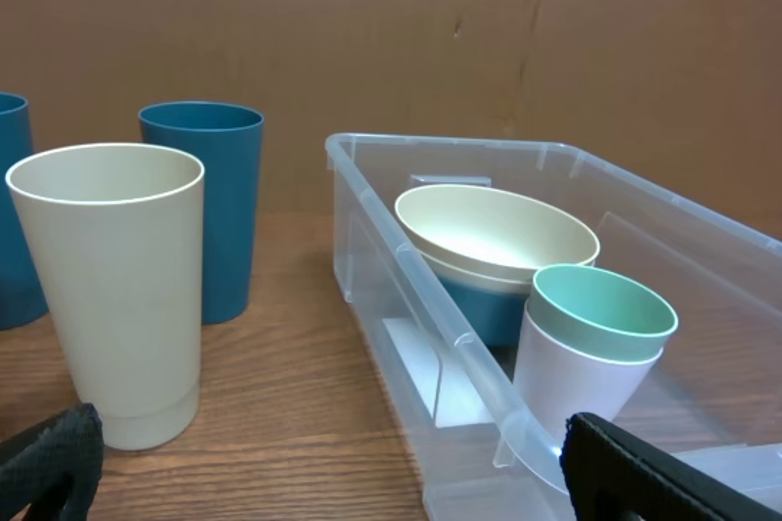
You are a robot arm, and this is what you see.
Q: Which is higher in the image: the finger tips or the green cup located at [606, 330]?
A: In the image, the green cup located at [606, 330] appears higher than the finger tips.
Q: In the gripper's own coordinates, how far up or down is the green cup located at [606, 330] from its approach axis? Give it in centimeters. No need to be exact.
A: You'd move 7 cm down.
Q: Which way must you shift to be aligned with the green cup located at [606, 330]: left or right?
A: Going by the photo, right.
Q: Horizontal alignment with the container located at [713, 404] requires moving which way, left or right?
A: I'd say right.
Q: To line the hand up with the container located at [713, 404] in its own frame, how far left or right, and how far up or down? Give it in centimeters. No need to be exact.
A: You'd move 29 cm right and 18 cm down.
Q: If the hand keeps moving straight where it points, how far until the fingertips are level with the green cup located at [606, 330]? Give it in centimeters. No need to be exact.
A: The green cup located at [606, 330]: 13 cm.
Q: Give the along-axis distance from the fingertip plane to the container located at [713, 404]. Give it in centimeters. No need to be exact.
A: Estimated 20 cm.
